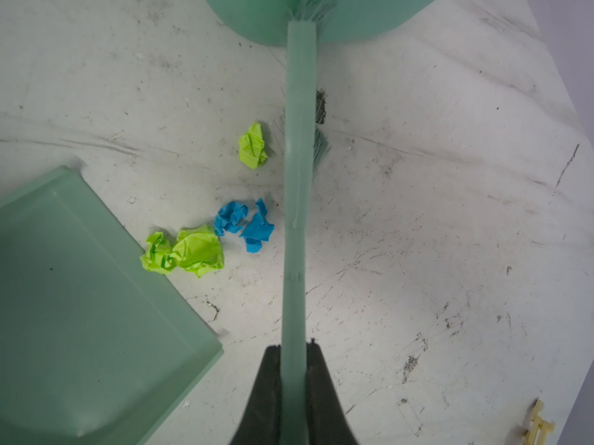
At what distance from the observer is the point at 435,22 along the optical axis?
23.5 centimetres

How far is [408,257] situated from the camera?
0.248 metres

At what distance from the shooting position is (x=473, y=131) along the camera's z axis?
267 millimetres

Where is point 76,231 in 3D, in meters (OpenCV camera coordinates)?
(-0.132, 0.005, 0.146)

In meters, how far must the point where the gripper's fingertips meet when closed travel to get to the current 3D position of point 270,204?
0.114

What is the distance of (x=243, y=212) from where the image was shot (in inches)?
6.71

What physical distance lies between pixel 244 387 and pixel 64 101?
21.4 centimetres

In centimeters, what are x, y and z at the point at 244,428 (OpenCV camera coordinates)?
(-1.3, 4.7, 6.2)

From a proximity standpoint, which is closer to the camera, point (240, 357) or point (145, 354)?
point (145, 354)

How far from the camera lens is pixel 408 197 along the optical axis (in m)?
0.241

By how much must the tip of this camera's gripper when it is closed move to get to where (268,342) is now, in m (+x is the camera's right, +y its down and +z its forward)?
(-0.019, 0.041, 0.104)

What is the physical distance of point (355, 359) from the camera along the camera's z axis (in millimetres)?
234

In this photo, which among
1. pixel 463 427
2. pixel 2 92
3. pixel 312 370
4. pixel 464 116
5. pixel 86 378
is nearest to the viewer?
pixel 312 370

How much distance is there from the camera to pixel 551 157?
32.4cm

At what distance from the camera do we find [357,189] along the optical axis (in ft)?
0.718

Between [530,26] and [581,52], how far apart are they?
0.284 feet

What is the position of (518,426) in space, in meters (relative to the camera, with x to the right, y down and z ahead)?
(0.292, 0.252, 0.347)

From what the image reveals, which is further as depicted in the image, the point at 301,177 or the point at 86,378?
the point at 86,378

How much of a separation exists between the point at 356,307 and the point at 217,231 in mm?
140

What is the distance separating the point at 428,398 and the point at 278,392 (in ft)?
0.914

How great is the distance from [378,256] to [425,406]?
6.76 inches

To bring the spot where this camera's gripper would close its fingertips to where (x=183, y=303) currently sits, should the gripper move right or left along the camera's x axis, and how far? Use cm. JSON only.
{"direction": "left", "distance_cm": 7.5}

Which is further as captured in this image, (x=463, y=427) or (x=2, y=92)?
(x=463, y=427)

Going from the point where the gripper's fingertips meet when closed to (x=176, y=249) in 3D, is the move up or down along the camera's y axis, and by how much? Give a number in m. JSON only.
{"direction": "up", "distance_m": 0.032}

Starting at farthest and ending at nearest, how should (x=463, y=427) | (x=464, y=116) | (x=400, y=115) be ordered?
(x=463, y=427) > (x=464, y=116) > (x=400, y=115)

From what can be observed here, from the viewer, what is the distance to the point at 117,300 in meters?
0.157

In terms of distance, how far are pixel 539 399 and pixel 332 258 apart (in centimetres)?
39.2
